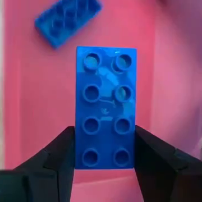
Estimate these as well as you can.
What's the straight distance from the blue eight-stud block located at (104, 106) over to pixel (131, 21)? Report lengths in centimetres. Answer: 16.3 cm
Tell me the distance between pixel (99, 156) and pixel (57, 64). Report lengths in centimetres. Answer: 12.7 cm
What distance separates the blue eight-stud block located at (104, 106) from the camera? Report lengths in centimetres. Answer: 9.2 cm
What is the true 3D distance from pixel (158, 97) to pixel (60, 122)? Report lengths in centimetres. Answer: 12.3 cm
Which is nearer in depth, pixel (99, 156) or pixel (158, 97)? Answer: pixel (99, 156)
